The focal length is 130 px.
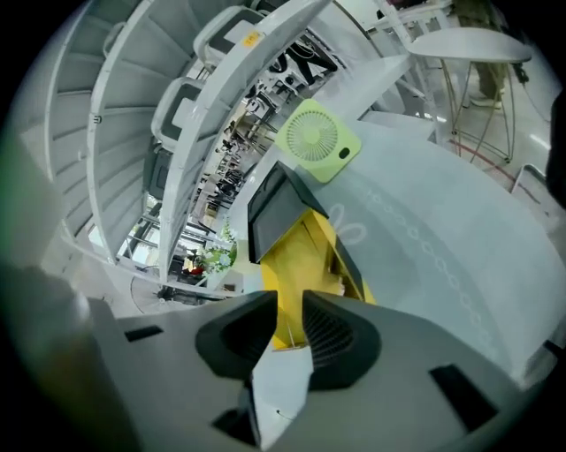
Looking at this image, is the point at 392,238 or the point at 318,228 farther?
the point at 318,228

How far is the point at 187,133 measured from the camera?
0.30 m

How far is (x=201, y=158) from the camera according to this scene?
2.612 ft

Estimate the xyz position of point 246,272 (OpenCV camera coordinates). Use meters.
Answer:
(-0.145, 0.167, 0.445)

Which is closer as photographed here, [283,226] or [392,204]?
[392,204]

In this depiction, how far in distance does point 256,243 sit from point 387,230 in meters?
0.30

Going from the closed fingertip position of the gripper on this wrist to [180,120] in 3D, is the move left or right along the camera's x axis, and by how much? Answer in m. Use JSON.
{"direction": "left", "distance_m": 0.427}

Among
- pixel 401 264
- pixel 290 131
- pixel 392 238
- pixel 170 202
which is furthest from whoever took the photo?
pixel 170 202

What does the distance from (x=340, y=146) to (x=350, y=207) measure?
0.14 m

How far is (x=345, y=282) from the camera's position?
201 mm

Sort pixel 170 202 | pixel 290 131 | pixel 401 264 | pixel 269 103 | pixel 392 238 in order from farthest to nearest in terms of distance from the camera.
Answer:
1. pixel 269 103
2. pixel 170 202
3. pixel 290 131
4. pixel 392 238
5. pixel 401 264

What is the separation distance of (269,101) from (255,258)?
17.950 ft

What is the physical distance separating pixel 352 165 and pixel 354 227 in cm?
14.5

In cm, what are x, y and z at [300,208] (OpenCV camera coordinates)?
(2.6, -3.3, 26.6)

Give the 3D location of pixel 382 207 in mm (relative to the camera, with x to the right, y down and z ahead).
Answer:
(155, -30, 190)

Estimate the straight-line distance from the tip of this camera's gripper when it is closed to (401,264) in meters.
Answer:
0.17

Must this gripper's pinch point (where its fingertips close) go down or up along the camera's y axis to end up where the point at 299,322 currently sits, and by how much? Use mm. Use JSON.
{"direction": "down", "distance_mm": 142}

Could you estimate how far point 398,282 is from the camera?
0.14 meters

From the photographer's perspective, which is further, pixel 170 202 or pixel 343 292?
pixel 170 202

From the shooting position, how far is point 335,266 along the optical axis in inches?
8.80

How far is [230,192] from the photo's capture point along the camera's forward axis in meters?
3.02

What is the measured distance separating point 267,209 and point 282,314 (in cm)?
27.3

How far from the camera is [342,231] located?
236 millimetres

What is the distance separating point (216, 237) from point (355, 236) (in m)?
1.39

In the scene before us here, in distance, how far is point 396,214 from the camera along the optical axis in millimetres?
170

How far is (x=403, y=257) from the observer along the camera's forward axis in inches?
5.75

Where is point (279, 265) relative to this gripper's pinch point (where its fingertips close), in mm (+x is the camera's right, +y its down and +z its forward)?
(-15, 51, 228)
